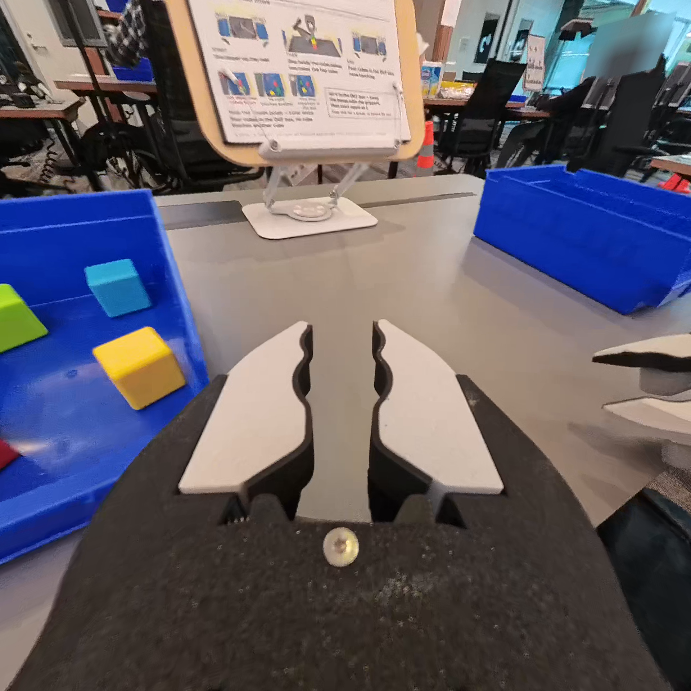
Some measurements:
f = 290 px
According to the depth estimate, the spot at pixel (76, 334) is 28.5 cm from the camera.
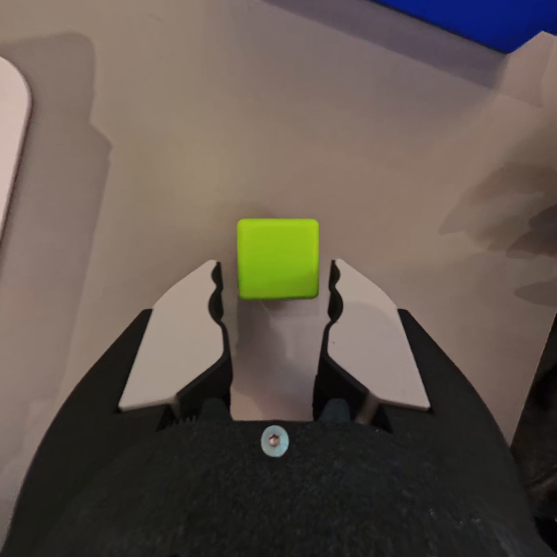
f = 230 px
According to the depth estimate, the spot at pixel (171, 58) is 18.4 cm from the camera.
